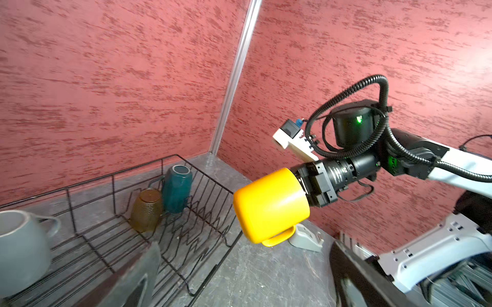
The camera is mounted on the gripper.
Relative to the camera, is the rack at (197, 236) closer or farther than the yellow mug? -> farther
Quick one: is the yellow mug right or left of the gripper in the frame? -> right
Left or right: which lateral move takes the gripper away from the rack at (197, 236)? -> right
